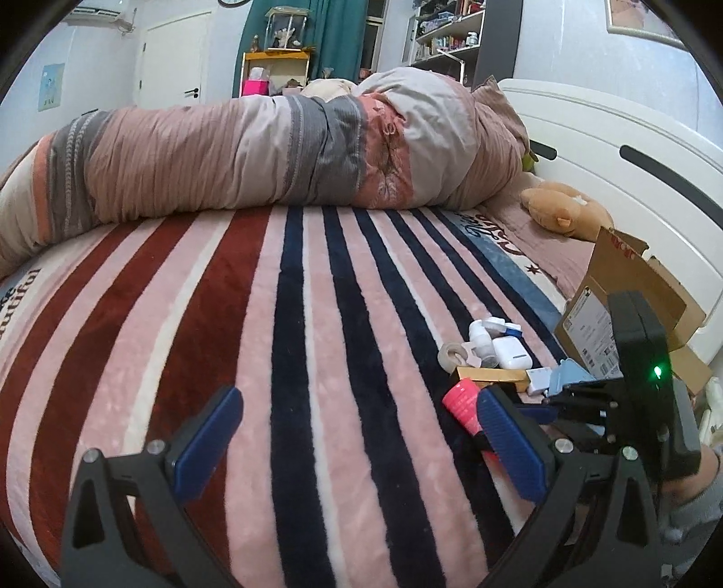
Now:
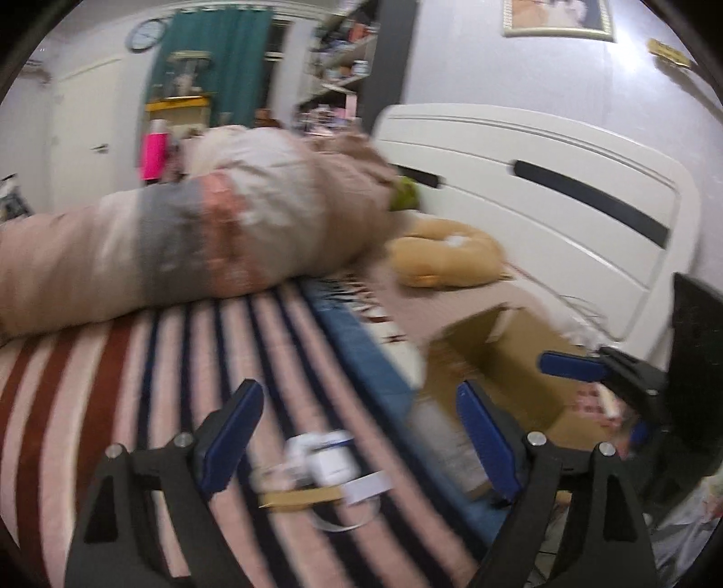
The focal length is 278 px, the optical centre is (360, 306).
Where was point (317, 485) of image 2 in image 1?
[502, 366]
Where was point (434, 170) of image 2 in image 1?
[548, 142]
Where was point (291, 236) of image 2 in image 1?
[447, 159]
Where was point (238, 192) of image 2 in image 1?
[400, 110]
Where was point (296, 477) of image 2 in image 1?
[483, 356]
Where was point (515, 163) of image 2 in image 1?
[622, 147]
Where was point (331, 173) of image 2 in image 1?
[481, 115]
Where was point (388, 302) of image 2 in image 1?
[520, 241]
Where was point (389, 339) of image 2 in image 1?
[528, 269]
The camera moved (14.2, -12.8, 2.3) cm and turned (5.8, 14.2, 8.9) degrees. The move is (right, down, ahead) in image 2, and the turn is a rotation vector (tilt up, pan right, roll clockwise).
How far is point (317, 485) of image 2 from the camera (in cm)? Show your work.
In image 1: (502, 366)
Lens distortion: too large to triangulate
Depth by eye ~ 26.8 cm
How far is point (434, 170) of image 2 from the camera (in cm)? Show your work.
In image 1: (548, 142)
Lens distortion: too large to triangulate
Depth by eye ~ 96.5 cm
